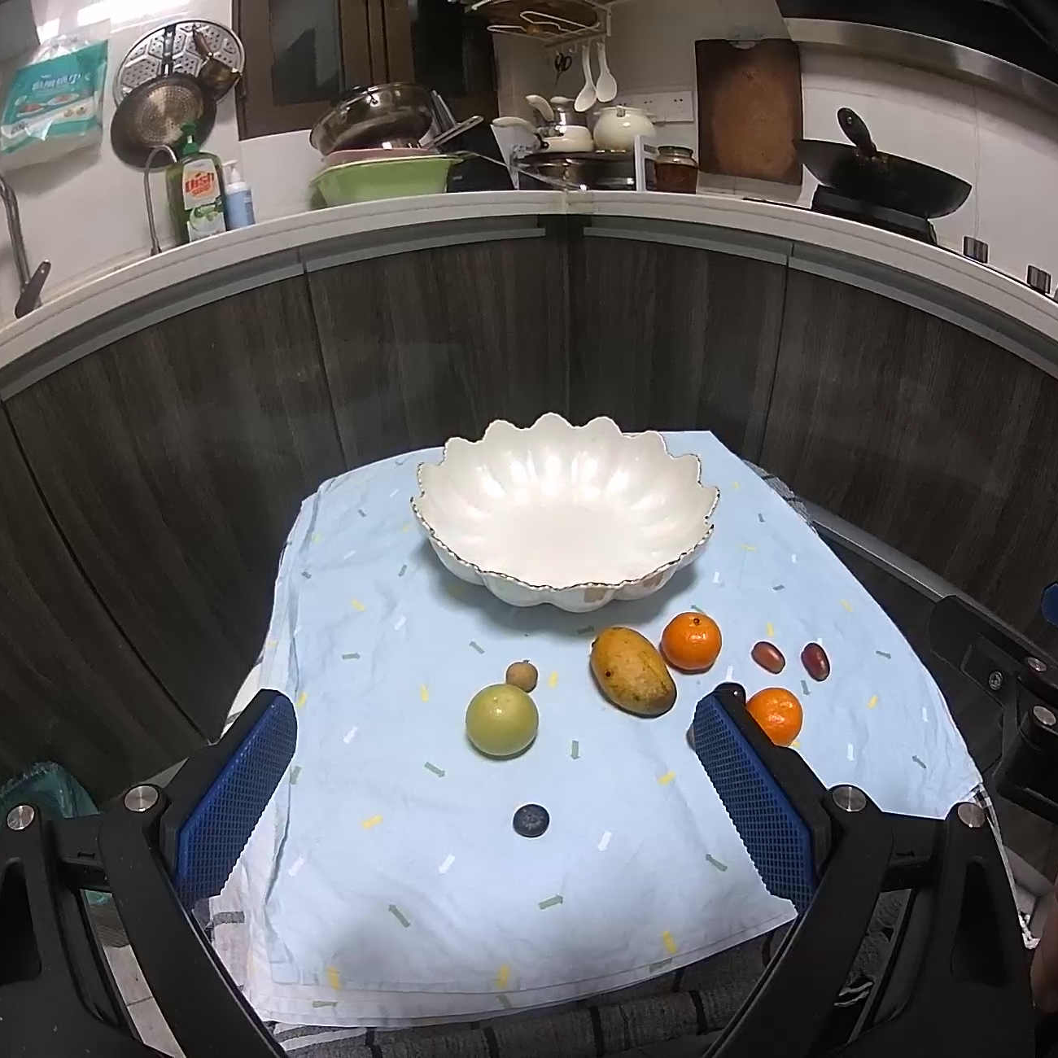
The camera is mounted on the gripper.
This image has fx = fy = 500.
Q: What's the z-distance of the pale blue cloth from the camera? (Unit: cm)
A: 23.5
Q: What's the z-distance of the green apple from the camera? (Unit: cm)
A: 29.7
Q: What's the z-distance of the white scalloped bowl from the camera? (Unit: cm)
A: 51.9
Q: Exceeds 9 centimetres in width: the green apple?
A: No
